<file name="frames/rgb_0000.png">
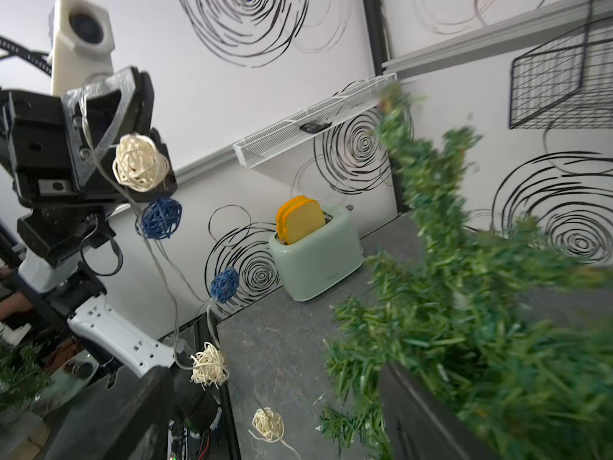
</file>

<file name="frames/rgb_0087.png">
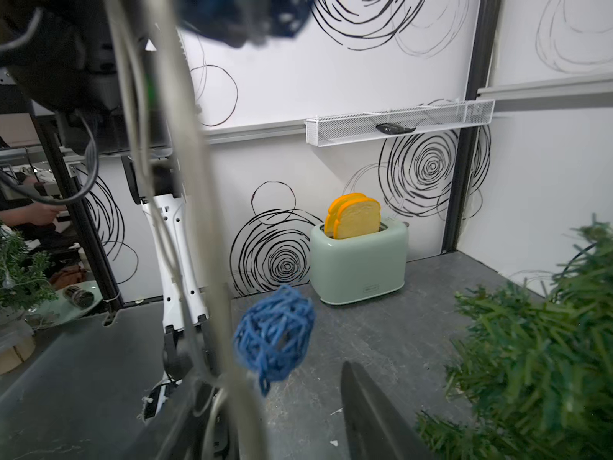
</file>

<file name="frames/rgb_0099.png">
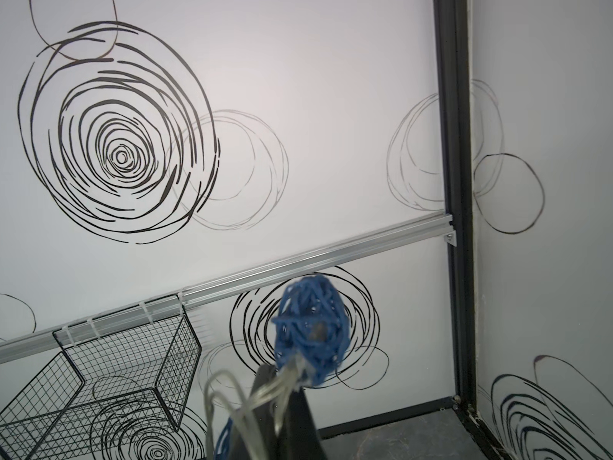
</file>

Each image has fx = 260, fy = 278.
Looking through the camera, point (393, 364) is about 618 mm away.
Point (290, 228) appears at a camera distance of 481 mm.
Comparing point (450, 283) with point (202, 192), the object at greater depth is point (450, 283).
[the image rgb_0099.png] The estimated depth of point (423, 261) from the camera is 543 mm.
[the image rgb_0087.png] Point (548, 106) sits 638 mm from the camera.
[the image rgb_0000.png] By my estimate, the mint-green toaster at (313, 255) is 626 mm from the camera.
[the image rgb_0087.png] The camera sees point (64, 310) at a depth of 601 mm.
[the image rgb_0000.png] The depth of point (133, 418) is 60 mm.
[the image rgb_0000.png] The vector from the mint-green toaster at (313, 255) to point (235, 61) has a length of 476 mm.
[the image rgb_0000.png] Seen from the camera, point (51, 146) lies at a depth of 154 mm.
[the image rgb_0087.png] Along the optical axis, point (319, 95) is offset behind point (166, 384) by 187 mm.
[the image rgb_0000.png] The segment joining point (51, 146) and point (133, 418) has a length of 187 mm.
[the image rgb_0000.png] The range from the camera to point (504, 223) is 698 mm.
